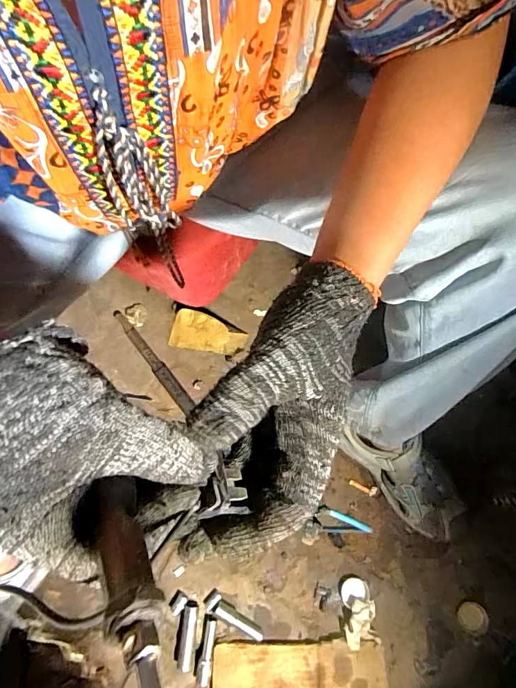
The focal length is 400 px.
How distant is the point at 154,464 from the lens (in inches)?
7.32

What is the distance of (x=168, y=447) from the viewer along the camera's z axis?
0.19m

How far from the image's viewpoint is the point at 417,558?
0.62 metres

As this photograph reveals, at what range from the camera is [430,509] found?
0.58 m

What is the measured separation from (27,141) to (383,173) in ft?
0.71

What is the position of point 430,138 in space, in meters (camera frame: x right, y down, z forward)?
(0.111, -0.132, 0.252)

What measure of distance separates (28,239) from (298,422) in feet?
1.02

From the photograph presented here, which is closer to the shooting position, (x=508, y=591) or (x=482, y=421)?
(x=508, y=591)

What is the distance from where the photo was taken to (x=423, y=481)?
581 millimetres

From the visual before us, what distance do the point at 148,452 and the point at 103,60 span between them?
189mm

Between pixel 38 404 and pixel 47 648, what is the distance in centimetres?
62.6

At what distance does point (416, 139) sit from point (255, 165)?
191 millimetres

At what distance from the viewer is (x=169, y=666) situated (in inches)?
22.76

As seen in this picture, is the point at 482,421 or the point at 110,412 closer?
the point at 110,412

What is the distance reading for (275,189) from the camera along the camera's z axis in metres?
0.39

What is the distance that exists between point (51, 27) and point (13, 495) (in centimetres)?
20.4

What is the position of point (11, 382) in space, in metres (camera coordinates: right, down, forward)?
(-0.105, 0.016, 0.171)

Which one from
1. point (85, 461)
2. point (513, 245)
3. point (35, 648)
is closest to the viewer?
point (85, 461)

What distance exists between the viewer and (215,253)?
1.889 ft

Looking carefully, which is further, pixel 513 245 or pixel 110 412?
pixel 513 245

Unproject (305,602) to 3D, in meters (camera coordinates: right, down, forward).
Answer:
(0.071, 0.388, 0.599)

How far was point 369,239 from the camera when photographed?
0.24m

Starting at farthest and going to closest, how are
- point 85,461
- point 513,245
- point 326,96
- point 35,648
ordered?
point 35,648 → point 326,96 → point 513,245 → point 85,461
